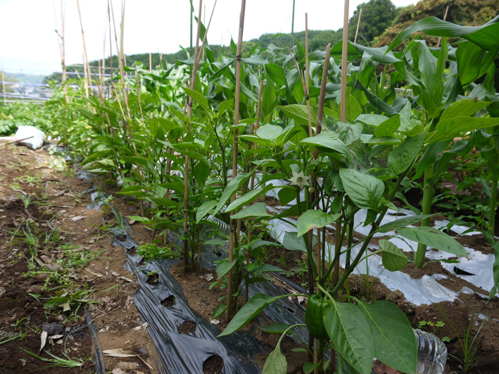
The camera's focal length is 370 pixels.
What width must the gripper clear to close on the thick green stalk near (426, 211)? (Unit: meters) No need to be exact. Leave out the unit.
0.03
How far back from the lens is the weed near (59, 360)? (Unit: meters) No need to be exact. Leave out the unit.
0.87
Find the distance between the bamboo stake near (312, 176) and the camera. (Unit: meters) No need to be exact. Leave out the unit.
0.69
